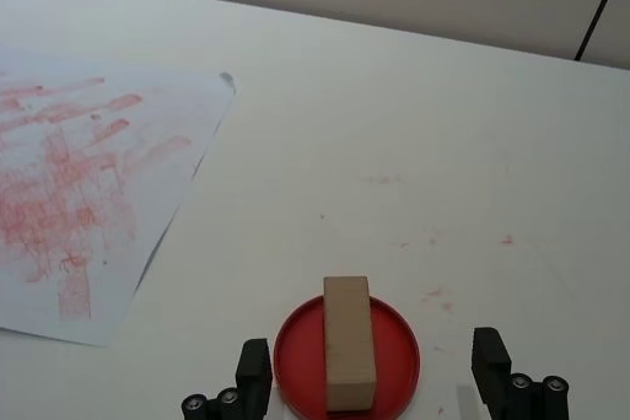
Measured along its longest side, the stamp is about 5.3 cm.
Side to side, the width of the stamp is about 1.8 cm.
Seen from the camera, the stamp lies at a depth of 18.4 cm.
